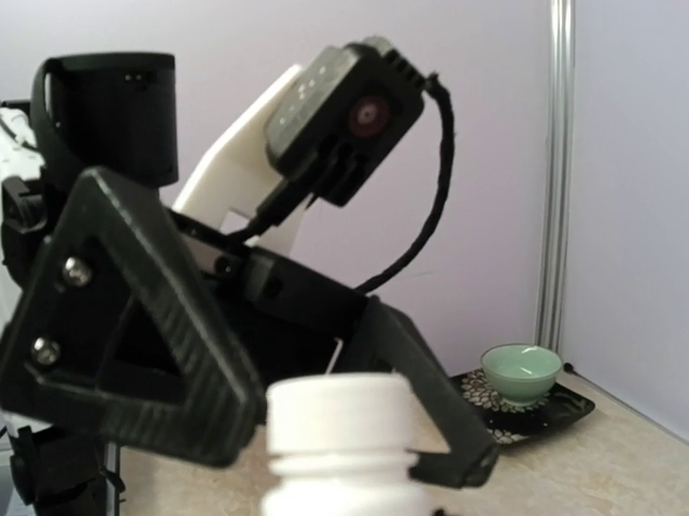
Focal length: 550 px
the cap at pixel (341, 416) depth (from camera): 8.3 centimetres
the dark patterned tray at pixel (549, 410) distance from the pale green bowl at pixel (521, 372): 7.7 centimetres
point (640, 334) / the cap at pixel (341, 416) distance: 82.5 centimetres
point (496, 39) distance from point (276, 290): 76.4 centimetres
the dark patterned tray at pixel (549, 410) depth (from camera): 74.0 centimetres
